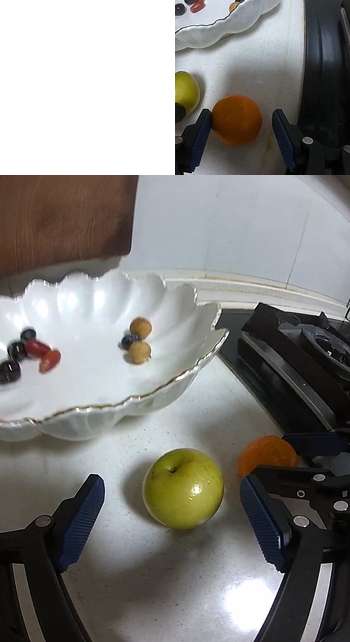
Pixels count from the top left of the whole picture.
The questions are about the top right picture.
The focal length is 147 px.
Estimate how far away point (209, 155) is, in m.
0.126
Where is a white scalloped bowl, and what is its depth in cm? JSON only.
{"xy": [201, 25], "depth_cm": 12.4}
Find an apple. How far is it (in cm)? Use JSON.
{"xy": [177, 91], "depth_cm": 12.7}
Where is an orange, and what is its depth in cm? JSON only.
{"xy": [236, 120], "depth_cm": 10.7}
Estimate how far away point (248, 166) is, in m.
0.112
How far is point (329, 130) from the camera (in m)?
0.105
